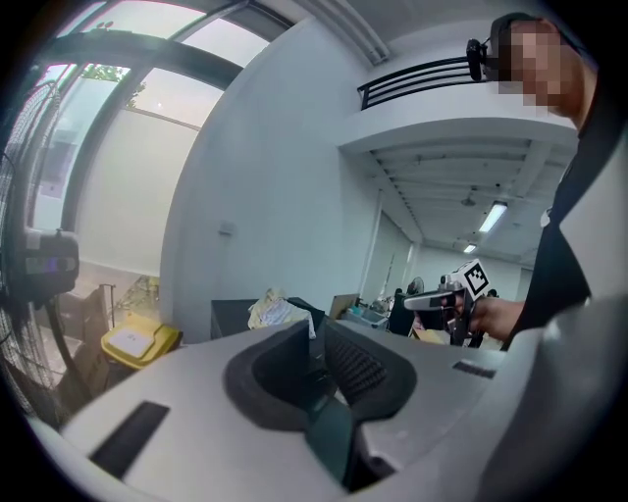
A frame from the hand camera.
1. Depth to point (361, 121), please. Measure in centimeters. Roughly is fine.
From the lens, point (361, 121) is about 125 cm away.
2. If you measured from the camera, would point (259, 289) or point (398, 321) be closer?
Weighing point (259, 289) against point (398, 321) for camera distance, the nearer is point (259, 289).
3. Give me the depth of point (271, 119). Measure in centimeters. Roughly is fine.
From the look of it, point (271, 119) is 91 cm from the camera.
4. Under 59 cm from the camera, point (295, 295)? True or false?
false
5. Give the depth of point (319, 352) relative to the camera. Measure in centimeters. Roughly is fine.
In this image, the depth of point (319, 352) is roughly 52 cm.
